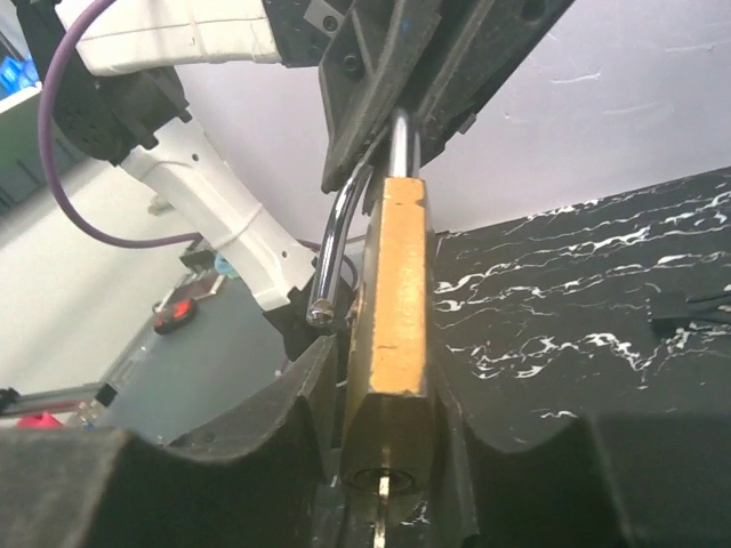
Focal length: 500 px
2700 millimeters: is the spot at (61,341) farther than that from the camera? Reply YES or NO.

NO.

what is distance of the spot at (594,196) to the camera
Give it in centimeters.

It's 64.5 centimeters away.

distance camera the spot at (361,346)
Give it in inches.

The camera is 4.7 inches from the spot at (361,346).

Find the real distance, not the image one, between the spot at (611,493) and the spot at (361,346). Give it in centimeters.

8.5 centimeters or so.

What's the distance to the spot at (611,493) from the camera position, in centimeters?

Around 3.5 centimeters.

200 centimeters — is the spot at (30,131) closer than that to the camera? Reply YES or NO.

YES.

